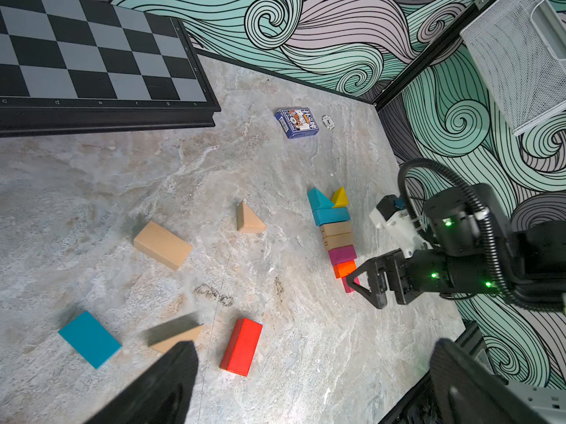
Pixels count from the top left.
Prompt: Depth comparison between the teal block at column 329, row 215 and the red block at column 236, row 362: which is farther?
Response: teal block

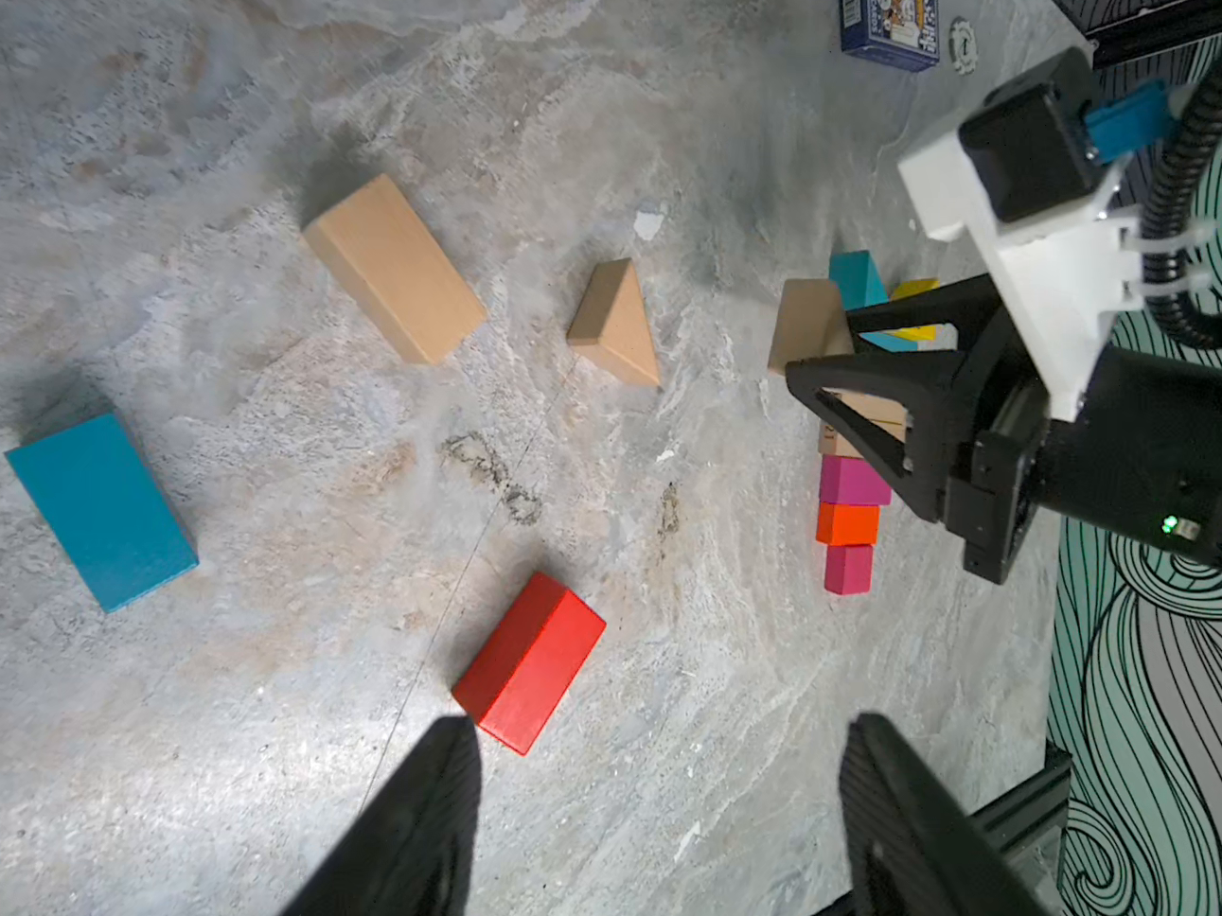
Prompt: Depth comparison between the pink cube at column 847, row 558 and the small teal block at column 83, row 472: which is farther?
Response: pink cube

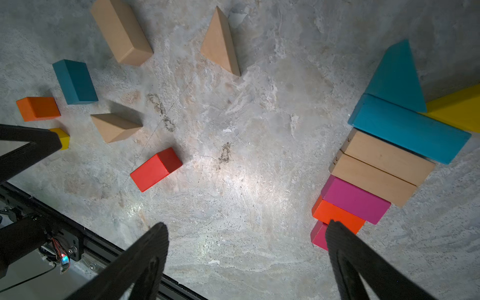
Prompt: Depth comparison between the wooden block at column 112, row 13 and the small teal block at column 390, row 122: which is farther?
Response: wooden block

